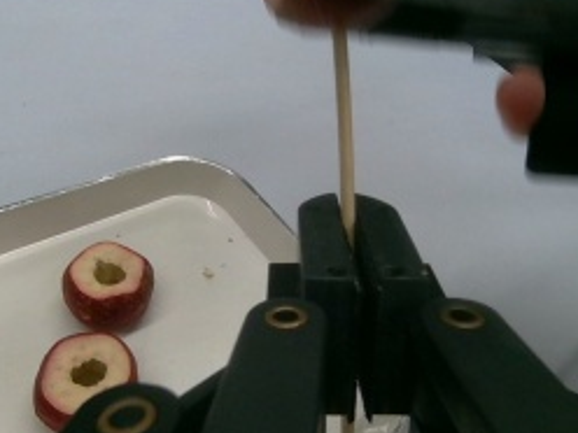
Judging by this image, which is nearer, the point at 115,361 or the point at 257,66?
the point at 115,361

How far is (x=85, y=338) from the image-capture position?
6.33 inches

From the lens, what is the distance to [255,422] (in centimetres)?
5.3

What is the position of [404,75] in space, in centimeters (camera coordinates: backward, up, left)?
(-39.5, 11.1, -9.1)

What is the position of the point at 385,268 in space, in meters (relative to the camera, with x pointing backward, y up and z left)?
(-0.078, -0.008, -0.015)

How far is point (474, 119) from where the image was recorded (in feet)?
1.232

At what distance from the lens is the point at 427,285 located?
7.5cm

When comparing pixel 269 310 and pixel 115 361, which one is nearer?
pixel 269 310

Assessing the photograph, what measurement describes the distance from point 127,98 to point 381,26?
0.220m

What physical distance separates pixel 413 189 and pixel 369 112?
0.074m

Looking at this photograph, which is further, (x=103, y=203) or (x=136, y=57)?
(x=136, y=57)

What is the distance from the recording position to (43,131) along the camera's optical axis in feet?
0.825

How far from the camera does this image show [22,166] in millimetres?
233

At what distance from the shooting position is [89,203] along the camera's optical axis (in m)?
0.214

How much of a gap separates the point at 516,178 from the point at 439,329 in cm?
30.1

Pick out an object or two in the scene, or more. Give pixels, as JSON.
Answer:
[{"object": "thin wooden skewer", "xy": [346, 115]}]

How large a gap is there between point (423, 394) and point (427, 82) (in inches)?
14.22

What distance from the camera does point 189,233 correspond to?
8.99 inches
